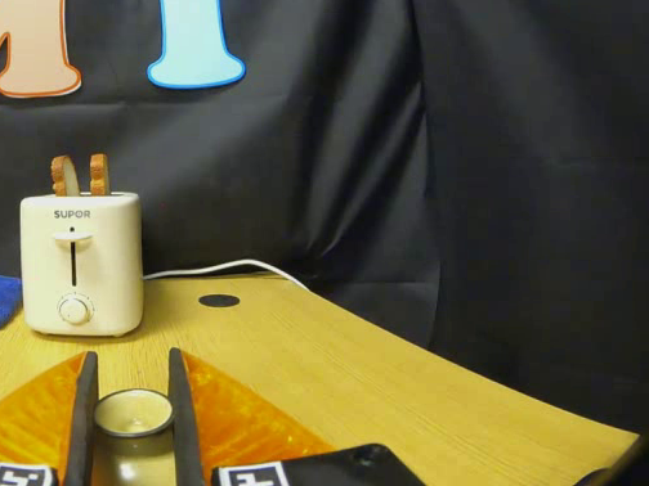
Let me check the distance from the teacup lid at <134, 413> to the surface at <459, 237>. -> 0.690 meters.
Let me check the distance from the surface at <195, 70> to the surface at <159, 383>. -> 0.609 meters.
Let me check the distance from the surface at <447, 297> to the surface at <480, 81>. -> 0.420 meters.
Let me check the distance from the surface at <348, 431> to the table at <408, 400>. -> 0.068 meters.
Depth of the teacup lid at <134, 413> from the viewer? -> 0.114 meters.
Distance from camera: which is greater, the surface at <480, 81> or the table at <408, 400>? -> The surface at <480, 81>.
